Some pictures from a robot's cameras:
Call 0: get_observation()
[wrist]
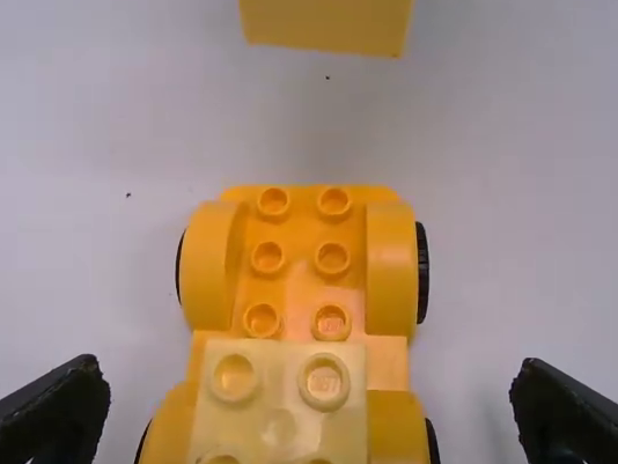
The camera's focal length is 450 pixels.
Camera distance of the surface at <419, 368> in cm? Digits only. 12.1
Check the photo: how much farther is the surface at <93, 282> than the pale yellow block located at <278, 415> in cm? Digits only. 5.9
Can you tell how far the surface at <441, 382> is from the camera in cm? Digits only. 11.9
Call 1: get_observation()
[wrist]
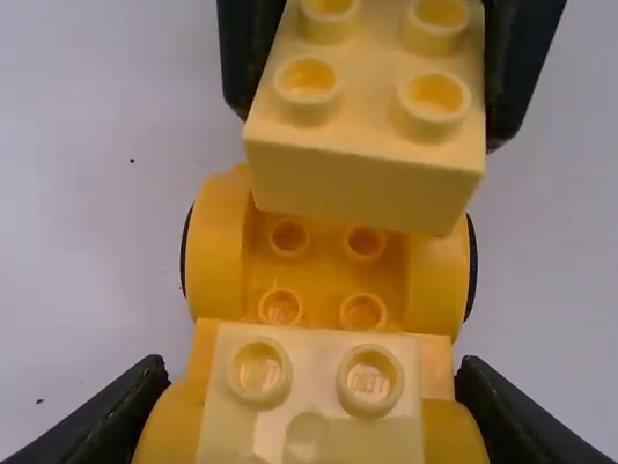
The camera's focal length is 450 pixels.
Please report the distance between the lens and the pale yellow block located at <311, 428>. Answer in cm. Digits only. 6.6
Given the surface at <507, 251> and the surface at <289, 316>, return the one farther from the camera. surface at <507, 251>
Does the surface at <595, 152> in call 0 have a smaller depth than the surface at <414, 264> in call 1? no
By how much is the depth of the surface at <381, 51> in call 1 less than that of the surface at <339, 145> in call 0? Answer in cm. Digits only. 9.0
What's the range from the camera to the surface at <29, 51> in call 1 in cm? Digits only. 16.9
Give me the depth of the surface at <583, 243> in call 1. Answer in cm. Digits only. 12.2
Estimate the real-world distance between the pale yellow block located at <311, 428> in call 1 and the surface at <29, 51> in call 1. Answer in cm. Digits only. 17.8
